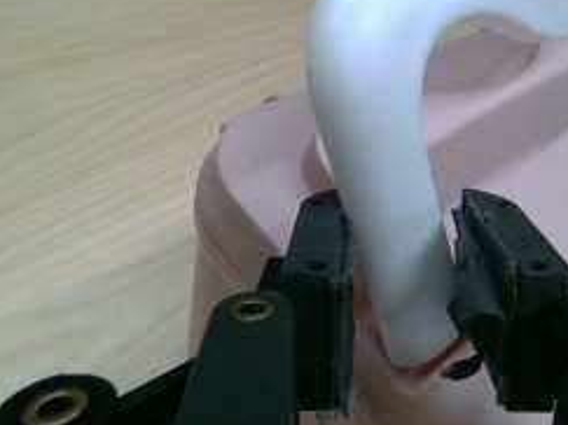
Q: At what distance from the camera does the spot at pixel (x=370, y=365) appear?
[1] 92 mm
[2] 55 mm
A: 1
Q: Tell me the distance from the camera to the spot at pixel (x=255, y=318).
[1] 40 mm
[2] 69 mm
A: 2
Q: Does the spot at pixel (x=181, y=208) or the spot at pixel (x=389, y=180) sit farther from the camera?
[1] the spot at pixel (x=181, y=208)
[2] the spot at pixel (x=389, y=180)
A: 1
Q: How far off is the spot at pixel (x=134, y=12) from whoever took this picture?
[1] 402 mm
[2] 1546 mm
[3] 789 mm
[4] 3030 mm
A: 1
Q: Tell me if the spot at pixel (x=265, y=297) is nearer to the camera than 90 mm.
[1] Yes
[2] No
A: 1
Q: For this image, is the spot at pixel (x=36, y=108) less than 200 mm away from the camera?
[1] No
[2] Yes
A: 1
